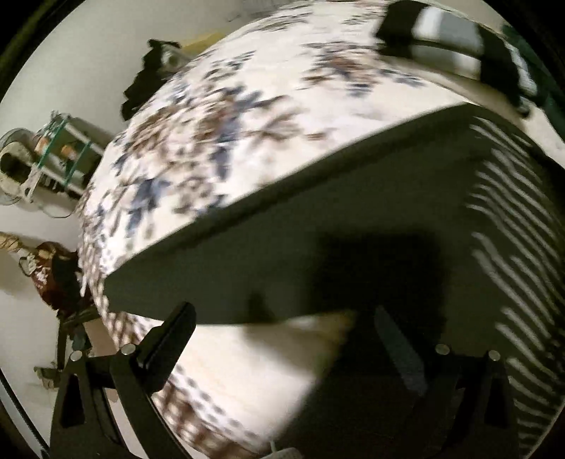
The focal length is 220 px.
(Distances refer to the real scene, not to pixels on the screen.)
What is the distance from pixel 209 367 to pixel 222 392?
0.03 m

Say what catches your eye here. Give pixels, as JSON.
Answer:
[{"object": "flowered bedspread", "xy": [219, 134]}, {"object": "already folded striped garment", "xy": [448, 38]}]

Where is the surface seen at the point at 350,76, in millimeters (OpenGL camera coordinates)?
(105, 256, -261)

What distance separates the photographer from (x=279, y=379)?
0.15 metres

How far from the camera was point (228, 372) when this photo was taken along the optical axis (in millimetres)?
161

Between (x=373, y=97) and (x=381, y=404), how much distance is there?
352 mm

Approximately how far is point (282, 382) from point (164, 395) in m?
0.14

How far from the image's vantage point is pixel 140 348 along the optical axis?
6.8 centimetres

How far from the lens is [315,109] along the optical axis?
0.25 meters

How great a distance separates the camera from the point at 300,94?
0.883ft

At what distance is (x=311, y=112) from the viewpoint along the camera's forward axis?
25.4cm

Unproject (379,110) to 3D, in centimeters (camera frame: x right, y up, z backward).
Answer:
(12.7, 17.0, -23.1)

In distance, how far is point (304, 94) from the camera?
0.878ft

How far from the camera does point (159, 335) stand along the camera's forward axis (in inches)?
3.12

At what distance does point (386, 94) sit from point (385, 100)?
0.02 metres
